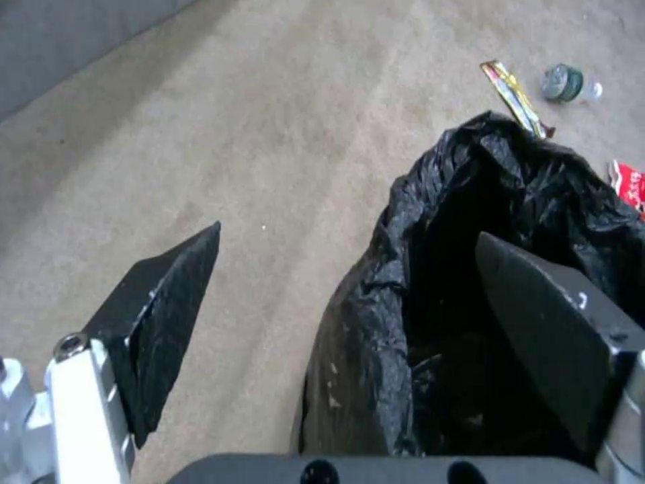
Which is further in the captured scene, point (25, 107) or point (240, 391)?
point (25, 107)

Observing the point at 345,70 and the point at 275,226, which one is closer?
the point at 275,226

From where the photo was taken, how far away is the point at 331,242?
495 mm

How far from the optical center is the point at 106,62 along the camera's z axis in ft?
1.69

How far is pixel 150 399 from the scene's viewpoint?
0.296ft

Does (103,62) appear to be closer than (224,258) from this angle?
No

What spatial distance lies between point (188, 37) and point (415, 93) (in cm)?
45.0

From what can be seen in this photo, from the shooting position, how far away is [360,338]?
158 mm

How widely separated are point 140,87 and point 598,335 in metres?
0.60

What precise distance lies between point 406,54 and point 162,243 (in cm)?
59.5

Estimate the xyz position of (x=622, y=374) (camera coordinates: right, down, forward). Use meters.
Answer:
(0.068, 0.023, 0.074)

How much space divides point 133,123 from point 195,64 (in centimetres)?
13.8

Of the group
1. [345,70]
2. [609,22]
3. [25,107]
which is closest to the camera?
[25,107]

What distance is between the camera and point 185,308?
109 mm

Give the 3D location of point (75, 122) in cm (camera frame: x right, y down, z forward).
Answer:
(-35.5, -12.7, 46.4)

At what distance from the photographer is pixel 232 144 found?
521mm

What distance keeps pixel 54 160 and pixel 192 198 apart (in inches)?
7.13

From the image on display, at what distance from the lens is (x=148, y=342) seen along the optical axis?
8.8 centimetres

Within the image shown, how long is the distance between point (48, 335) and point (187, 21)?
18.00 inches

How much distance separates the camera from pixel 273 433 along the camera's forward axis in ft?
1.24

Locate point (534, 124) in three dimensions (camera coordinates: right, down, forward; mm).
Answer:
(480, -197, 739)

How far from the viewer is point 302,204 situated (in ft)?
1.67

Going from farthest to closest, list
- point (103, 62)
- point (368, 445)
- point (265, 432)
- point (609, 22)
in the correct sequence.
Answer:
point (609, 22) → point (103, 62) → point (265, 432) → point (368, 445)
